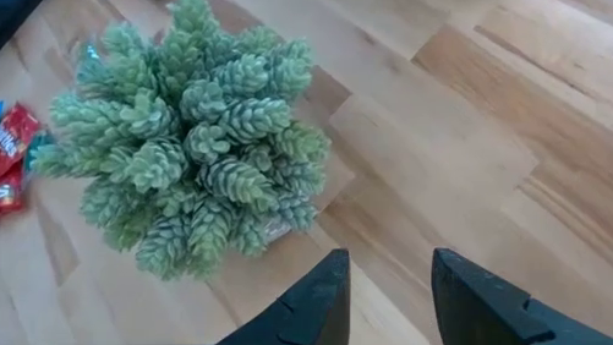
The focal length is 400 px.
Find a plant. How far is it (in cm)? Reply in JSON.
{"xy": [192, 147], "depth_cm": 17.8}
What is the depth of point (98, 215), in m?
0.187
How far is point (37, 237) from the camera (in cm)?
38.4
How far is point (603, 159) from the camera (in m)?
0.230
